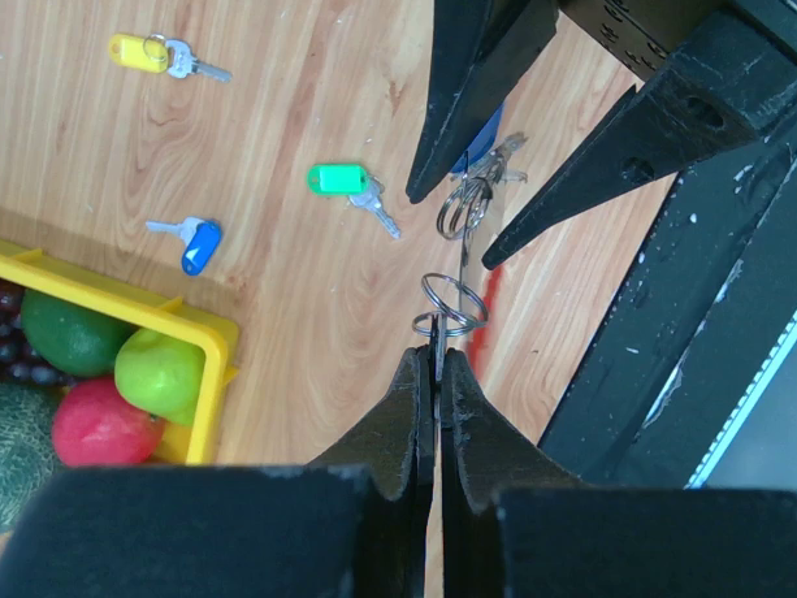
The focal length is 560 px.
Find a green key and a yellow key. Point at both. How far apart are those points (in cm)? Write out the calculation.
Green key: at (333, 178), depth ≈ 41.2 cm
Yellow key: at (138, 52), depth ≈ 40.6 cm
Offset across the image ≈ 16.9 cm
Depth offset = 41.2 - 40.6 = 0.6 cm
Distance = √(offset across the image² + depth offset²) = √(16.9² + 0.6²) = 16.9 cm
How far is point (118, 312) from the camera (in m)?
0.402
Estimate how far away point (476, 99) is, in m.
0.168
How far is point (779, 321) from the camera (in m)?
0.403
